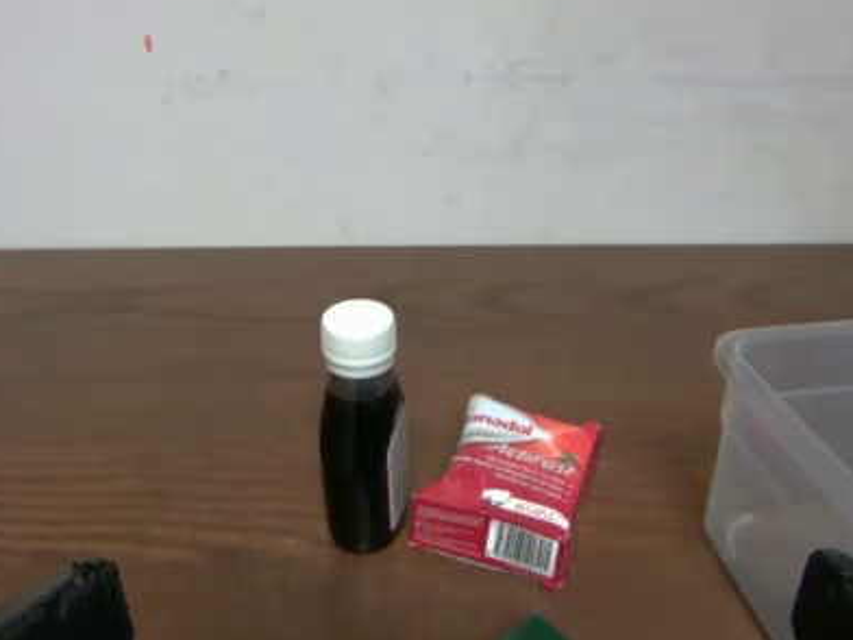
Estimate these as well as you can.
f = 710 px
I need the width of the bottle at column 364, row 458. 4 cm wide.
